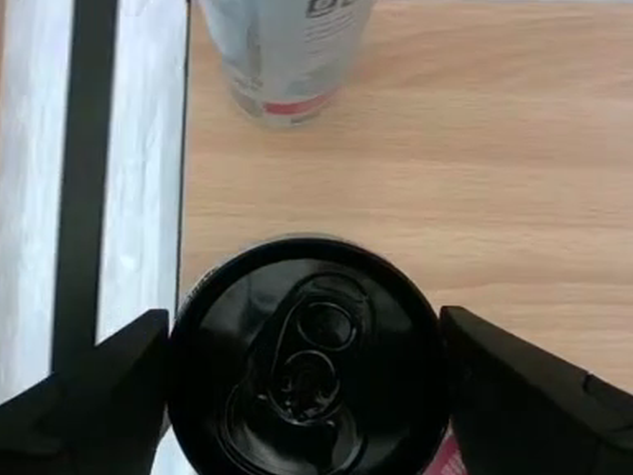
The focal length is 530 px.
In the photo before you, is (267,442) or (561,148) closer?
(267,442)

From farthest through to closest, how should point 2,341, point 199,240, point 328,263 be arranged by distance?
point 2,341, point 199,240, point 328,263

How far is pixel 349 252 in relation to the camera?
10.1cm

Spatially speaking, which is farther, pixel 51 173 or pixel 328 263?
pixel 51 173

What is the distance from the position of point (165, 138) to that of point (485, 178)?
0.547ft

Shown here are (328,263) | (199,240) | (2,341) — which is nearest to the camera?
(328,263)

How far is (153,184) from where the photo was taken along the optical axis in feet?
0.943

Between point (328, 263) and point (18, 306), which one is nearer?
point (328, 263)

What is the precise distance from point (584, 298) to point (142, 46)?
0.848ft

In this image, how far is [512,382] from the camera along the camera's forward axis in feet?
0.258

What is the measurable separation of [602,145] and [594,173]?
0.014 meters

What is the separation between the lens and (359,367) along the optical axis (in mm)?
101

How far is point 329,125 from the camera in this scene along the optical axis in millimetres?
252

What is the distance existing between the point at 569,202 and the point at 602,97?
0.051m

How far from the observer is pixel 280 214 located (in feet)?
0.813

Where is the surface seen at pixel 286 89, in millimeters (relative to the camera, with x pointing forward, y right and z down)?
(183, -11, -51)

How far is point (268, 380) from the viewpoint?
0.326 ft

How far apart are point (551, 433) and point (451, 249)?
0.614 feet

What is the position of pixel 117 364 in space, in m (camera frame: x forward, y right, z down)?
(0.075, -0.029, 0.019)

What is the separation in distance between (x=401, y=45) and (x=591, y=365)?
16.9cm

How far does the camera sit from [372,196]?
0.827ft

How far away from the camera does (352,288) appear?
101 millimetres

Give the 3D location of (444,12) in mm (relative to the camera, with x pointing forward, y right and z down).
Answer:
(259, 59, -105)
